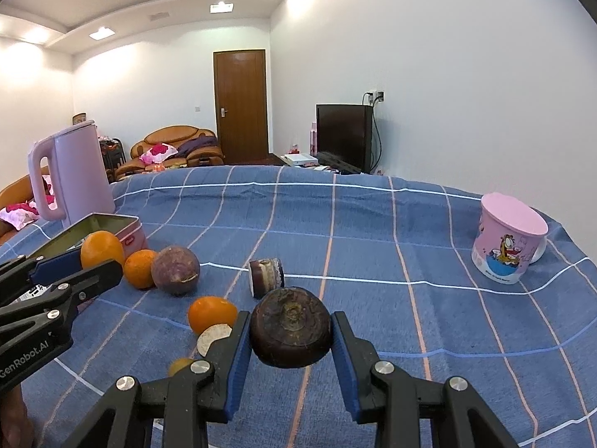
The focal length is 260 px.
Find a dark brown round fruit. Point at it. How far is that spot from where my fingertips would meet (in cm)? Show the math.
Where the fingertips would meet: pixel (291, 322), depth: about 12.9 cm
Dark brown round fruit: pixel (290, 327), depth: about 10.5 cm
Forward = object depth - fingertip depth = 10.5 - 12.9 = -2.4 cm
Right of the fingertips: about 0.0 cm
Down from the fingertips: about -0.5 cm
Total distance = sqrt(forward^2 + right^2 + down^2) = sqrt((-2.4)^2 + 0.0^2 + (-0.5)^2) = 2.5 cm
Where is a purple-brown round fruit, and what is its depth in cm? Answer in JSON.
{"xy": [175, 271], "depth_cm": 21.7}
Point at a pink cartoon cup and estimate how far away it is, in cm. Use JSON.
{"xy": [508, 244], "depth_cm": 20.7}
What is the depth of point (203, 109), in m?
3.519
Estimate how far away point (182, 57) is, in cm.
294.6
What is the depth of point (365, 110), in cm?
130.8
